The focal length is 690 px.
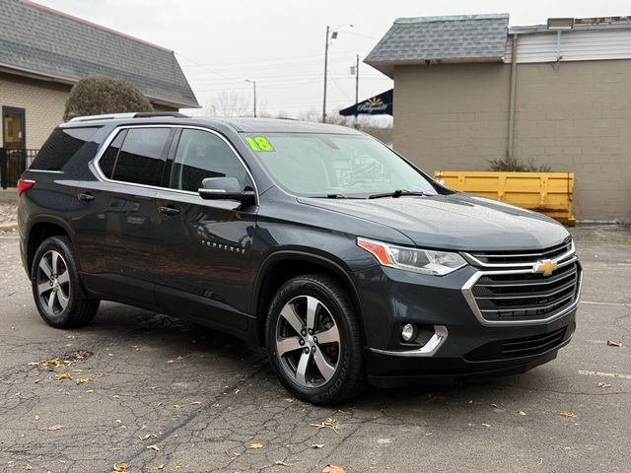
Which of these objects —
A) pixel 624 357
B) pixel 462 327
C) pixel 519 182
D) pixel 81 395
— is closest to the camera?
pixel 462 327

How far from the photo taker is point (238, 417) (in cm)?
420

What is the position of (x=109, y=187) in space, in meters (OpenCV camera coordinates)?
(-1.71, -0.41, 5.73)

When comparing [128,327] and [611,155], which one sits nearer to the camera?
[128,327]

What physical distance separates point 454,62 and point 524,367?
13621 mm

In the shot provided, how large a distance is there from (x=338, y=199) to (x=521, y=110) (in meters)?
13.1

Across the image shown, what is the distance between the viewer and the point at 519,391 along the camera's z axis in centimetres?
465

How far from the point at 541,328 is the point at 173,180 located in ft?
9.48

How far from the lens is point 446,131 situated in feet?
55.7

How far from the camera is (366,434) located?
3924 mm

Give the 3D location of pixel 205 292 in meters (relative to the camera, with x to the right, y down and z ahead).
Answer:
(-0.79, 0.40, 4.92)

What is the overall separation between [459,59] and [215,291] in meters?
13.0

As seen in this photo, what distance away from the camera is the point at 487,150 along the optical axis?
16.8 m

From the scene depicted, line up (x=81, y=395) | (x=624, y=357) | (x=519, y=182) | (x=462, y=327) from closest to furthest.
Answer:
(x=462, y=327) → (x=81, y=395) → (x=624, y=357) → (x=519, y=182)

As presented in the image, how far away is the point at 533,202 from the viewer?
47.7 ft

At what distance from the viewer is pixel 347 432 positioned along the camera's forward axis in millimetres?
3951

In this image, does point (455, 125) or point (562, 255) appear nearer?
point (562, 255)

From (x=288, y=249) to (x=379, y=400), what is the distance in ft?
3.76

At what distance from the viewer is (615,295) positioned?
319 inches

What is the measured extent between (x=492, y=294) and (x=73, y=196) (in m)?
3.84

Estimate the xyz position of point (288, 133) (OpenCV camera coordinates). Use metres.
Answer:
(-0.21, -0.79, 5.29)

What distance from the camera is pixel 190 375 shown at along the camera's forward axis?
500cm

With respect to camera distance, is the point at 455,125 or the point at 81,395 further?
the point at 455,125
